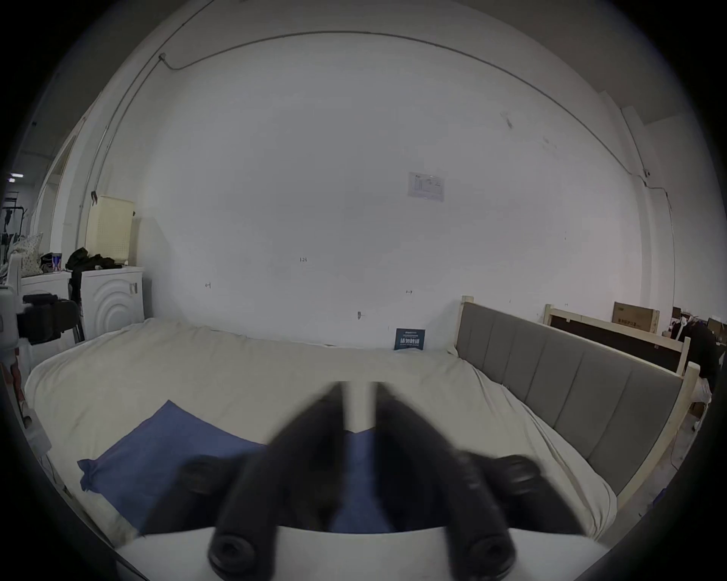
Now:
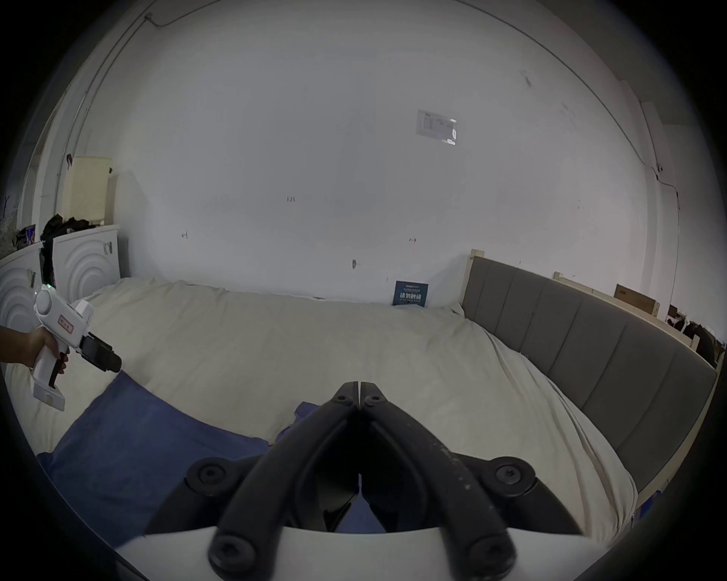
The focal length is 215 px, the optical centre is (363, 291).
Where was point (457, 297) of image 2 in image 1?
[451, 340]
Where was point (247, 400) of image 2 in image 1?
[278, 423]
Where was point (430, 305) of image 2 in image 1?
[427, 348]
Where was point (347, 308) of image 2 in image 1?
[353, 353]
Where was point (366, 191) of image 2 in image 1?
[367, 252]
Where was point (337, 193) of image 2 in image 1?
[343, 254]
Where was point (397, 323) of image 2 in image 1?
[396, 365]
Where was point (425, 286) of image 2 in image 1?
[422, 331]
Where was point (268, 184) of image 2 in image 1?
[283, 245]
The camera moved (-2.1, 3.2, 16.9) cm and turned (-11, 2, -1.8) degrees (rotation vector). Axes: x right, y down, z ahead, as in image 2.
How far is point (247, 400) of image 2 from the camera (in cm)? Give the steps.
Match in image 1: (278, 423)
Lens distortion: too large to triangulate
Depth by eye ≈ 35.6 cm
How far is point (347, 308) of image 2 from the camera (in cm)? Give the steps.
Match in image 1: (353, 353)
Lens distortion: small
With the camera's turn undone = (353, 353) rotated by (11, -2, 1.8) degrees = (345, 310)
Parallax in x = 345 - 347 = -2 px, too small to triangulate
Depth by eye ≈ 93.3 cm
